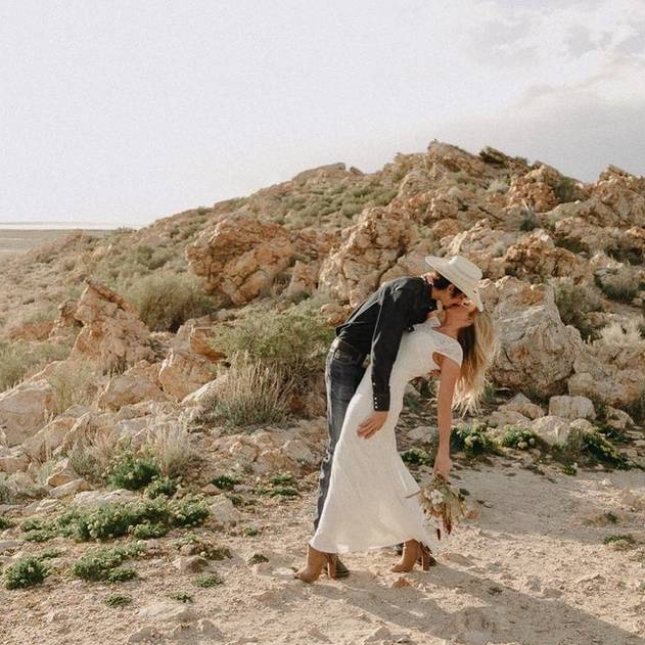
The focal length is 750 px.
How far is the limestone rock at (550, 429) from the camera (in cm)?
751.2
